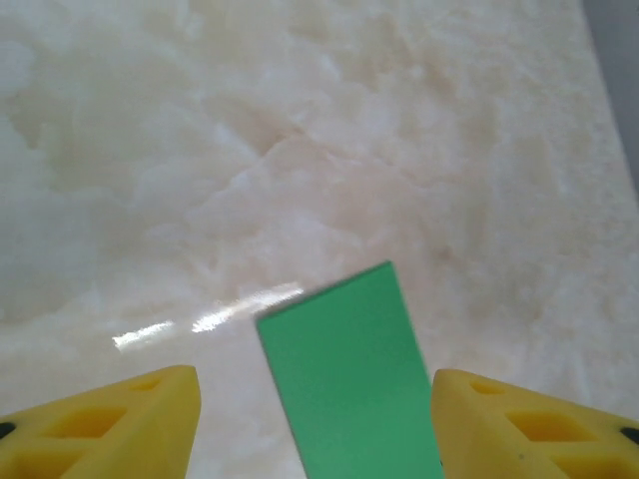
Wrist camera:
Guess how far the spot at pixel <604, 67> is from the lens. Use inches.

20 inches

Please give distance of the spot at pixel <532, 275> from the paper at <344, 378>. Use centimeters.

20 centimeters

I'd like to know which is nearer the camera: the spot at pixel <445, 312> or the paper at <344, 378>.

The paper at <344, 378>

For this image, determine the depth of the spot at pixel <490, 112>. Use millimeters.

322 millimeters

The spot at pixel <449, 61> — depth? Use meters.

0.30 meters

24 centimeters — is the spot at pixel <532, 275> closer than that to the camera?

No

